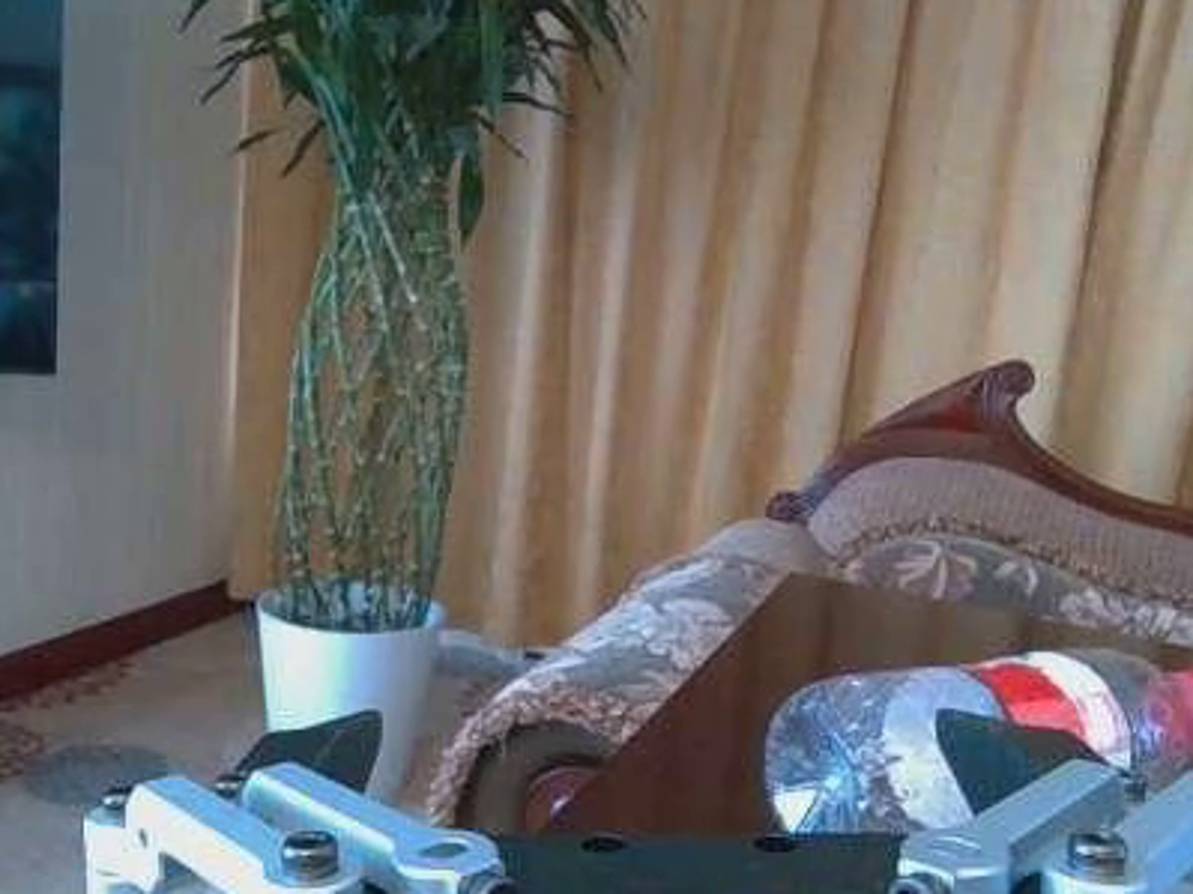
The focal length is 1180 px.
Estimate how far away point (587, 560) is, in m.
2.577
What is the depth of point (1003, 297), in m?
2.284
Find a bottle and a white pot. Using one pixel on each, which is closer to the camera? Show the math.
Bottle: pixel (853, 760), depth ~ 36.6 cm
White pot: pixel (321, 677), depth ~ 196.3 cm
Depths: 36.6 < 196.3
Closer: bottle
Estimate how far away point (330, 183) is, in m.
2.725
